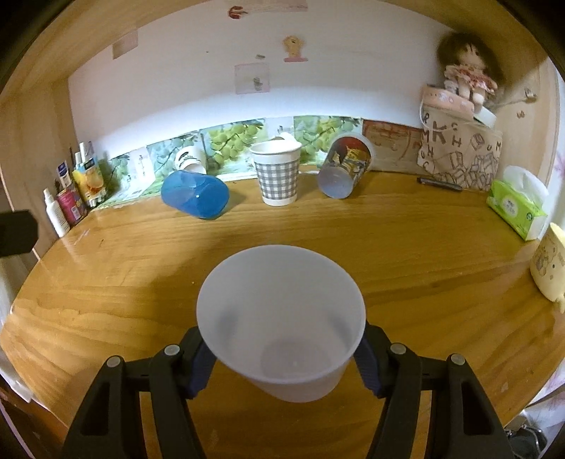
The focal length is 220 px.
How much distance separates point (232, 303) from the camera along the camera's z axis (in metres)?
0.098

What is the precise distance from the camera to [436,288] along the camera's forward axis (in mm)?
174

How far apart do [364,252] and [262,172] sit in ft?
0.533

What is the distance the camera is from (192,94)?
13.70 inches

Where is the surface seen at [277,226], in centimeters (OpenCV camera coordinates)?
(-1.1, -2.8, 26.7)

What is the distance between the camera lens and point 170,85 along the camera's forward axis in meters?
0.326

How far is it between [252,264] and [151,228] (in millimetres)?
272

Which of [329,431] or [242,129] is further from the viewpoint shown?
[242,129]

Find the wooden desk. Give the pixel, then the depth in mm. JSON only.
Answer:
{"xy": [424, 268], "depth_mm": 196}

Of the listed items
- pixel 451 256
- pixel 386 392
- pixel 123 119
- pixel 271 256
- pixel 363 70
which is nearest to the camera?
pixel 386 392

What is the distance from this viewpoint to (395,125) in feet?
1.309

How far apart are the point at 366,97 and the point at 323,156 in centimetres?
17.6

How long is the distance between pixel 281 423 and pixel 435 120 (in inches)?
21.22

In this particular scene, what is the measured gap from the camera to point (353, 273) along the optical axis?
7.88 inches

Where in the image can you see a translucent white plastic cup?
[283,321]

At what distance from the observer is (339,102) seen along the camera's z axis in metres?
0.375

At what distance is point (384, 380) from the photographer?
6.2cm

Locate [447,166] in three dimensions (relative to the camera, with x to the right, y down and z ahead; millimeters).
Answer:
(335, -172, 334)

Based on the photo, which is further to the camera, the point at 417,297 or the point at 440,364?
the point at 417,297
